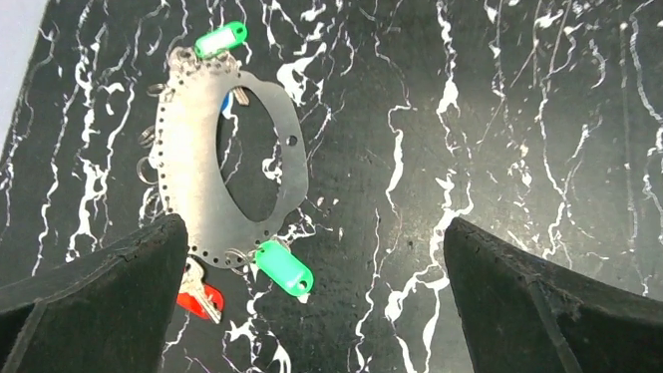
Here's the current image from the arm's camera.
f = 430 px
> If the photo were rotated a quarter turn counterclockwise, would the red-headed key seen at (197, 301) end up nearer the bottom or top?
bottom
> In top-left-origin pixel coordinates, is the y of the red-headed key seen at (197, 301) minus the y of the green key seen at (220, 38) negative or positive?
positive
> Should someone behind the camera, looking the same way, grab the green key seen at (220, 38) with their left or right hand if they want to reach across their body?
right
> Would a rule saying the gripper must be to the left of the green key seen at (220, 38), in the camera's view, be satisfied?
no
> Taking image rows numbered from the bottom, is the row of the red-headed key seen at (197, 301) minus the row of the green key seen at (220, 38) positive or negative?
negative
